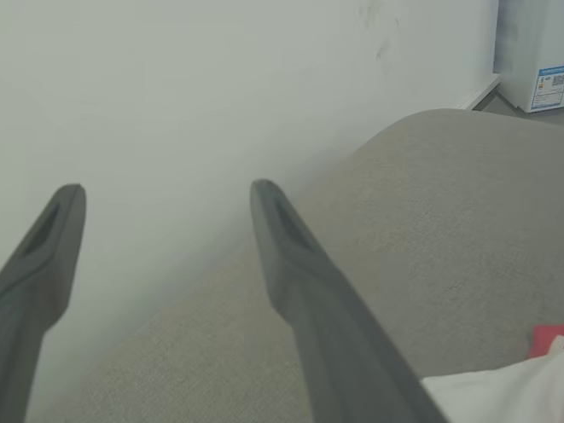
farthest of the small blue-and-white sticker located at [549, 84] and the spot at pixel [476, 329]:
small blue-and-white sticker located at [549, 84]
the spot at pixel [511, 45] depth from viewpoint (centimeters):
119.1
Euclidean distance the small blue-and-white sticker located at [549, 84] to the spot at pixel [476, 329] (centimeters):
104.6
camera range to the spot at pixel [117, 83] (centimeters):
44.1
the spot at pixel [299, 314] distance from lens (centimeters):
8.1
camera range to the spot at pixel [427, 370] (centimeters):
35.3
d(the spot at pixel [427, 370], the spot at pixel [511, 45]) (centimeters):
112.1
the spot at pixel [446, 64] to the spot at pixel [269, 99] depth separation (centimeters):
37.5
